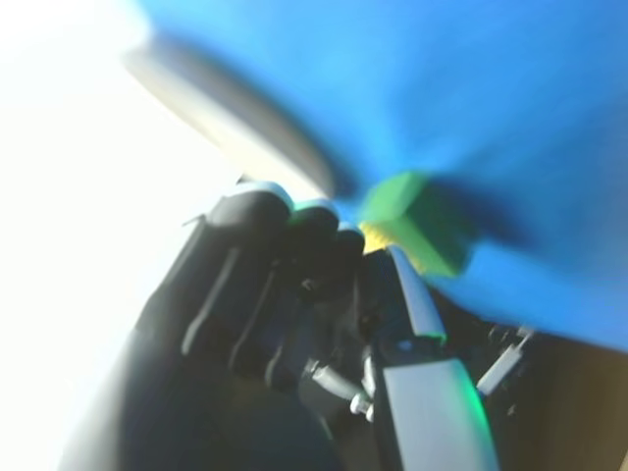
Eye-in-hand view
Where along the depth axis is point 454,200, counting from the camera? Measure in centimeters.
~15.1 cm.

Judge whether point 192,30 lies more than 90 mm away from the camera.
Yes.

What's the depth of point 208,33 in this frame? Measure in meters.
~0.133 m.

